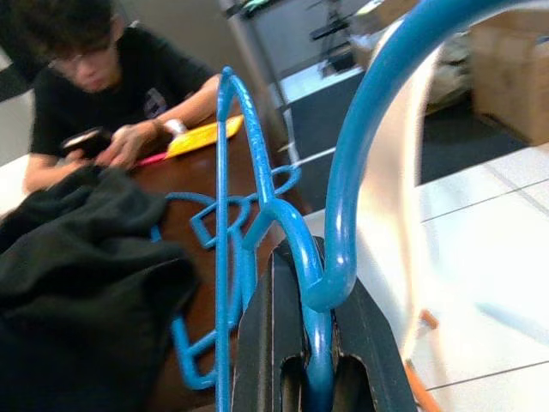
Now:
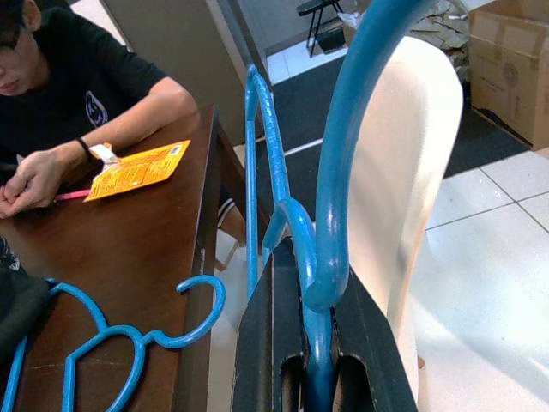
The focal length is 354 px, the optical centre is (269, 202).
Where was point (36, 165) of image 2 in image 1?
[126, 135]
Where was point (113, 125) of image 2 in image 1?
[177, 110]
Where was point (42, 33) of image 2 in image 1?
[119, 43]
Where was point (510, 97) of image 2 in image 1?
[510, 99]
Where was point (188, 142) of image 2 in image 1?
[241, 117]
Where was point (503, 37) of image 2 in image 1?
[500, 46]
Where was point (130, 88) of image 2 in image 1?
[185, 86]
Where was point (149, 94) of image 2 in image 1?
[202, 88]
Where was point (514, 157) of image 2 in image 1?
[517, 152]
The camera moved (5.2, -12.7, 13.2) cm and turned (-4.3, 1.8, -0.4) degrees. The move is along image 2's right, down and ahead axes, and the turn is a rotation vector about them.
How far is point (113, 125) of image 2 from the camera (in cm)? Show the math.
Match in image 1: (177, 110)
Lens distortion: small
With the camera's turn undone = (177, 110) rotated by (4.3, -1.8, 0.4) degrees = (164, 79)
Shift in x = 164 - 113 = 51 px
Pixels from centre = 164 - 269 = -105 px
Depth = (focal length · move right - pixels from centre · move ahead) / shift = (354 · 5.2 - (-105) · 13.2) / 51 = (1840.8 - (-1386)) / 51 = 3226.8 / 51 = 63.3 cm
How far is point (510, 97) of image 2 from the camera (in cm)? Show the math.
Match in image 1: (510, 99)
Lens distortion: small
With the camera's turn undone = (510, 99) rotated by (4.3, -1.8, 0.4) degrees = (501, 74)
Shift in y = 74 - 97 = -23 px
Pixels from centre = 74 - 202 = -128 px
Depth = (focal length · move down - pixels from centre · move ahead) / shift = (354 · (-12.7) - (-128) · 13.2) / (-23) = (-4495.8 - (-1689.6)) / (-23) = -2806.2 / (-23) = 122.0 cm
